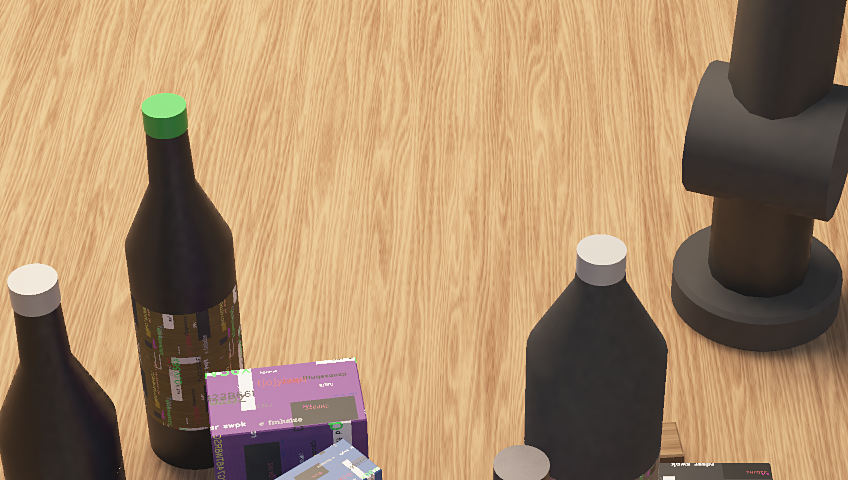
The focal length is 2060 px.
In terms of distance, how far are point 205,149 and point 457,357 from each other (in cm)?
36.6

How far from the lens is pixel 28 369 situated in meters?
1.26

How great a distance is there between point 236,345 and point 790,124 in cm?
44.0

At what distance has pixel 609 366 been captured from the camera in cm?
124.6

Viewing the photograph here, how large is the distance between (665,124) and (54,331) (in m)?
0.79

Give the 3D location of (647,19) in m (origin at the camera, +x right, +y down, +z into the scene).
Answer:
(0.220, -0.217, 2.028)

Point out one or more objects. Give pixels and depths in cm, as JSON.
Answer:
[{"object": "bottle", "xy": [597, 374], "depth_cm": 124.7}]

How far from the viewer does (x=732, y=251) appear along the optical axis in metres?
1.62

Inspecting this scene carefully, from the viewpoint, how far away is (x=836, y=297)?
1637 millimetres

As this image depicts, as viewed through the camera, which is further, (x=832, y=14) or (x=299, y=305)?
(x=299, y=305)

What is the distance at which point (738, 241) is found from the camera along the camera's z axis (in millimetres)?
1607

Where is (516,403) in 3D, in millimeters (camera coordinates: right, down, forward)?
(71, 126, 1590)

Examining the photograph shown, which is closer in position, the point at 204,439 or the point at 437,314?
the point at 204,439

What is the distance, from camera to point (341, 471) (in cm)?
129.8

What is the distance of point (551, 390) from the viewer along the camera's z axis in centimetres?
126.2

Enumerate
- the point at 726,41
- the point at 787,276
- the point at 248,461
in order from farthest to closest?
1. the point at 726,41
2. the point at 787,276
3. the point at 248,461

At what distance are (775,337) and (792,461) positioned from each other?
0.402 ft

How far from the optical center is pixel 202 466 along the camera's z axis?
153.5 centimetres
